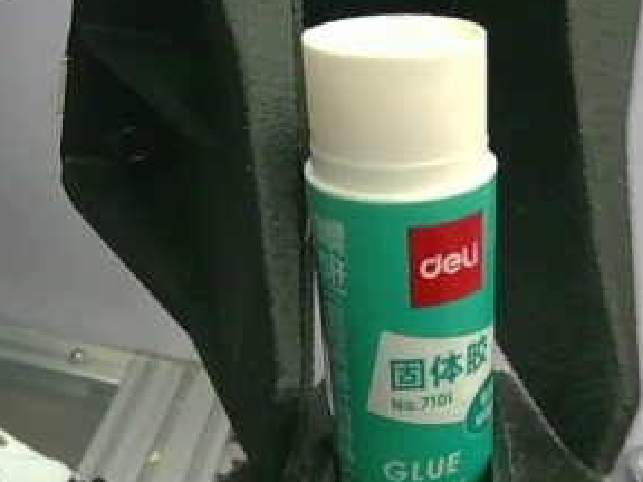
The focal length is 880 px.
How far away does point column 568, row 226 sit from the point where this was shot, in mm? I'd estimate 112 mm.
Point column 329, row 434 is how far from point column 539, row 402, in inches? Looks like 1 in.
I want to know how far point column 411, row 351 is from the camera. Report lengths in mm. About 88 mm.
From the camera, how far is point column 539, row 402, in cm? Roughly 12 cm from the viewpoint.
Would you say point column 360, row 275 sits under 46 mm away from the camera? No.
